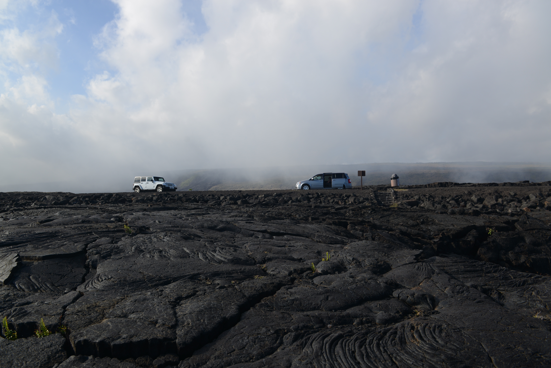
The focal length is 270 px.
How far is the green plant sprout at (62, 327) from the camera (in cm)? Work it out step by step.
Opposite edges: (61, 315), (57, 332)
True span ≈ 25.4 cm
Apparent span = √((61 − 57)² + (332 − 315)²) = 17 px
Depth = focal length × true span / apparent span = 270 × 25.4 / 17 = 403.4 cm
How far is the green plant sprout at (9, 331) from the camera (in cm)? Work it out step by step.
Opposite edges: (2, 319), (16, 339)
True span ≈ 35.3 cm
Apparent span = √((16 − 2)² + (339 − 319)²) = 24 px
Depth = focal length × true span / apparent span = 270 × 35.3 / 24 = 397.1 cm
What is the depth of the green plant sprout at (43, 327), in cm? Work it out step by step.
Opposite edges: (40, 318), (50, 334)
True span ≈ 26.9 cm
Apparent span = √((50 − 40)² + (334 − 318)²) = 19 px
Depth = focal length × true span / apparent span = 270 × 26.9 / 19 = 382.3 cm
